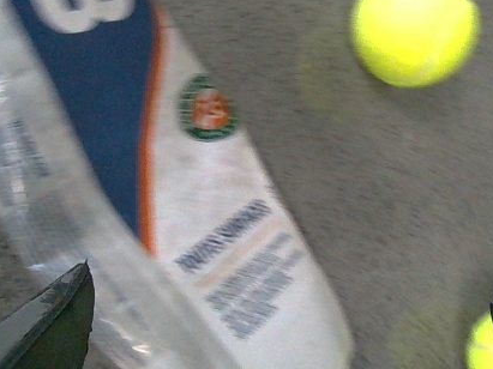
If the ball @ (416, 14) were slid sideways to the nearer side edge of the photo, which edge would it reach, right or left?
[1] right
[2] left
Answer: 1
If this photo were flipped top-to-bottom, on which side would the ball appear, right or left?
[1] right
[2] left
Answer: 1
